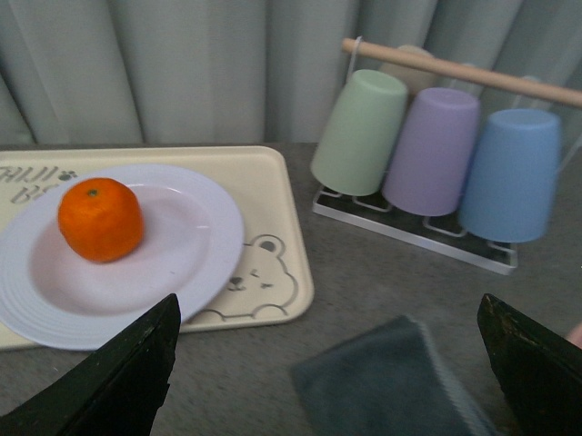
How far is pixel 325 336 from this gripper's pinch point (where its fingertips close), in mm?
236

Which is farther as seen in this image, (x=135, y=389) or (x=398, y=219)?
(x=398, y=219)

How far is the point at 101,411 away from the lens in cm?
6.6

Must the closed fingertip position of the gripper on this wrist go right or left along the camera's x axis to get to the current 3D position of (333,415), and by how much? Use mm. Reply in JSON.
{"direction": "right", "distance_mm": 23}

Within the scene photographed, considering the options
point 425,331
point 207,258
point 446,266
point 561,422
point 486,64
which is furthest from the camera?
point 486,64

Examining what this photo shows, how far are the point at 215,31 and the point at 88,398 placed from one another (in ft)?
1.450

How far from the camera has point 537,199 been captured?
0.321 metres

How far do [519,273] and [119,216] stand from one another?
1.372ft

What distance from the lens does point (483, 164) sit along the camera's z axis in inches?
12.94

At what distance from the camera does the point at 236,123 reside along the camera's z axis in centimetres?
51.9

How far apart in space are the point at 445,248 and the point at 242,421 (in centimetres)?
27.7

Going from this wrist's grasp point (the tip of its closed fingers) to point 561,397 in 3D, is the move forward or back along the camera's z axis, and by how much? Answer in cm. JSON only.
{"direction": "back", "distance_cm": 2.7}

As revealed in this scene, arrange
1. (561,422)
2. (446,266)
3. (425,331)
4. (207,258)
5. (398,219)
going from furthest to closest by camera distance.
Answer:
1. (398,219)
2. (446,266)
3. (207,258)
4. (425,331)
5. (561,422)

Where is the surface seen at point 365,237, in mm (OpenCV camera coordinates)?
(85, 17, 419)

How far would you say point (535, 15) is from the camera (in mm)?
500

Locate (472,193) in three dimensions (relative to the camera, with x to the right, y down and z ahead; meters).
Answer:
(0.173, -0.028, 0.345)

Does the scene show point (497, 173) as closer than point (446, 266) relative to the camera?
Yes

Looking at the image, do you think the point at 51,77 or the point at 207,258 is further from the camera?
the point at 51,77

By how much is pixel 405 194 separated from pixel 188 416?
0.273 meters

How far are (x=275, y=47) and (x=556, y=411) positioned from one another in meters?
0.499

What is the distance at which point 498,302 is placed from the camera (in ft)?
0.309

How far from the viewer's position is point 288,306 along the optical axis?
0.337 metres

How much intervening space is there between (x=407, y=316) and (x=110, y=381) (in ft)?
1.038

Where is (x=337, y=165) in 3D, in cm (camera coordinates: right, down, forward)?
(4.7, -5.8, 37.0)

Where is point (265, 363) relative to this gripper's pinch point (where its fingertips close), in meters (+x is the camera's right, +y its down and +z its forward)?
(-0.030, 0.095, 0.199)

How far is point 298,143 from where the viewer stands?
560 millimetres

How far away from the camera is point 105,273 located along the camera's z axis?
1.143ft
